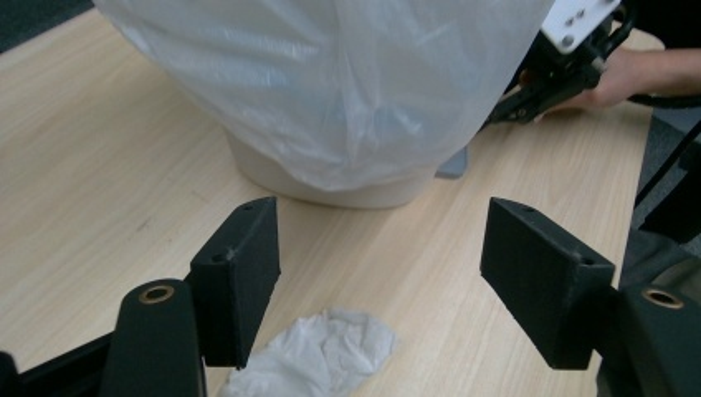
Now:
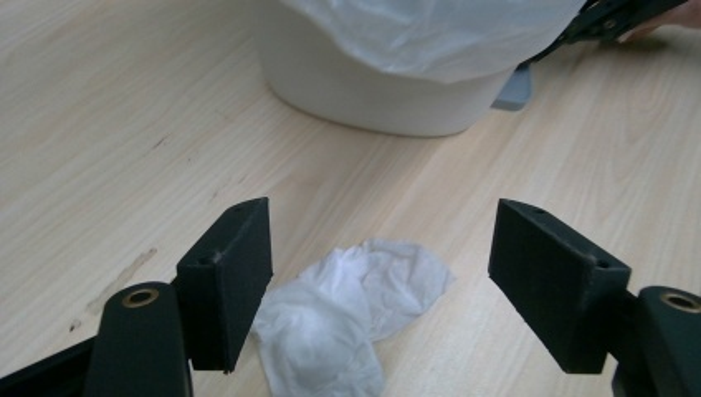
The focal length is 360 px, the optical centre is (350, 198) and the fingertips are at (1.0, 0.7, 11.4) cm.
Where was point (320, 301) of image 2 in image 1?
[286, 367]
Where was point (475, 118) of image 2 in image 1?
[421, 188]
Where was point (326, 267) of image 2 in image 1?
[291, 335]
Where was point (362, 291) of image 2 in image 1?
[322, 356]
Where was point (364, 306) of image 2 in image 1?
[324, 370]
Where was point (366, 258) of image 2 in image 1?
[325, 326]
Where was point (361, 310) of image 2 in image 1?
[321, 373]
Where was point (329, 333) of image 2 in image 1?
[295, 395]
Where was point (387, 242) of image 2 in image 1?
[342, 311]
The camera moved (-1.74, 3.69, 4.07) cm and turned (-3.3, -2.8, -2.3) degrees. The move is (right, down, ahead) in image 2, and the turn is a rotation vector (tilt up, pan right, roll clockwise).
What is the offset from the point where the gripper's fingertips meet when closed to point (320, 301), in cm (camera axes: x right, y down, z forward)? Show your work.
In image 1: (286, 367)
Lens distortion: small
With the camera's turn undone = (286, 367) rotated by (3.3, 2.8, 2.3) degrees = (299, 339)
Shift in y = 339 - 301 = 38 px
Pixels from centre = 339 - 198 = 141 px
Depth = (focal length · move down - pixels from centre · move ahead) / shift = (360 · 3.69 - 141 · 4.07) / 38 = (1328.4 - 573.87) / 38 = 754.53 / 38 = 19.9 cm
Right of the camera = (x - centre x) · depth / focal length = (320 - 350) · 19.9 / 360 = -1.7 cm
Down from the camera = (y - centre y) · depth / focal length = (301 - 198) · 19.9 / 360 = 5.7 cm
Offset = (right, down, depth) - fingertips = (-1.7, 5.7, 19.9) - (1.0, 0.7, 11.4) = (-2.7, 5.0, 8.5) cm
Between the fingers? no
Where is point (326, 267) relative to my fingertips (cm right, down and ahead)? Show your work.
In image 1: (291, 335)
Lens distortion: small
With the camera's turn undone = (291, 335) rotated by (3.3, 2.8, 2.3) degrees = (305, 309)
Shift in y = 309 - 267 = 42 px
Pixels from centre = 309 - 198 = 111 px
Depth = (focal length · move down - pixels from centre · move ahead) / shift = (360 · 3.69 - 111 · 4.07) / 42 = (1328.4 - 451.77) / 42 = 876.63 / 42 = 20.9 cm
Right of the camera = (x - centre x) · depth / focal length = (326 - 350) · 20.9 / 360 = -1.4 cm
Down from the camera = (y - centre y) · depth / focal length = (267 - 198) · 20.9 / 360 = 4.0 cm
Offset = (right, down, depth) - fingertips = (-1.4, 4.0, 20.9) - (1.0, 0.7, 11.4) = (-2.4, 3.3, 9.5) cm
Between the fingers? no
